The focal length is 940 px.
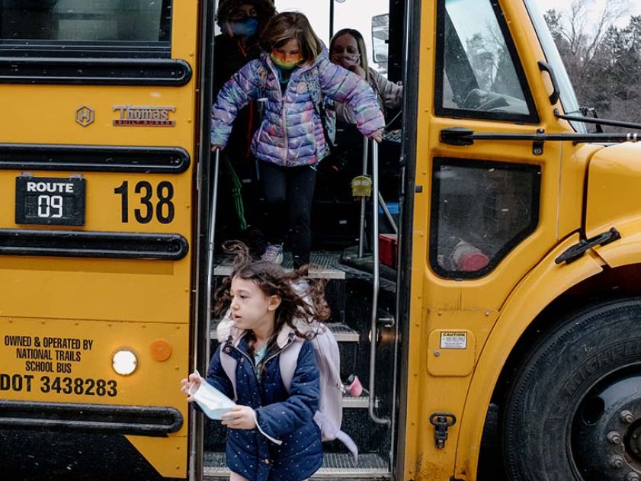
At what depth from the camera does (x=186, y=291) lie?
3382 mm

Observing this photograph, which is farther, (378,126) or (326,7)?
(326,7)

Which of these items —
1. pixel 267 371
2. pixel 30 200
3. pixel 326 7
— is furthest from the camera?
pixel 326 7

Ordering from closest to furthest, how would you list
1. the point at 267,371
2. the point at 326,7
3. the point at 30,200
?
the point at 267,371, the point at 30,200, the point at 326,7

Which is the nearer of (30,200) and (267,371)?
(267,371)

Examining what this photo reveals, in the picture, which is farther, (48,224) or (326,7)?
(326,7)

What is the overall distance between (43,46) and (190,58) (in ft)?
1.77

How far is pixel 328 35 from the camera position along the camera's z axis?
15.7ft

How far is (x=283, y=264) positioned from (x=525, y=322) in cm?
124

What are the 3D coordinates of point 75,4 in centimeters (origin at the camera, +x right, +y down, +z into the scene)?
(-89, -85, 337)

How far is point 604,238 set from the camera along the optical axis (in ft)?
11.0

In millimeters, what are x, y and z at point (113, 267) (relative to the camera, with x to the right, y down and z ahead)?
(-750, 99, 3387)

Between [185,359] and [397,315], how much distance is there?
0.78 m

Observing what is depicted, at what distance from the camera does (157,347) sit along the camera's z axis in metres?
3.40

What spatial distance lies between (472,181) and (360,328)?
0.84 metres

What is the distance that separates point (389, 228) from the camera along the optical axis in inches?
185

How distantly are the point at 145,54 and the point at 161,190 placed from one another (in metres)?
0.49

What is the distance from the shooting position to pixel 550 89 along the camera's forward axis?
344 centimetres

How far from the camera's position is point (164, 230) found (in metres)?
3.37

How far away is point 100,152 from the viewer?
10.9ft

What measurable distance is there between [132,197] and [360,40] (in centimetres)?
184

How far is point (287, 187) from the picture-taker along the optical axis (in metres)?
4.09

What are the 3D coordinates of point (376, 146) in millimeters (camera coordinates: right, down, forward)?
(231, -391, 3931)
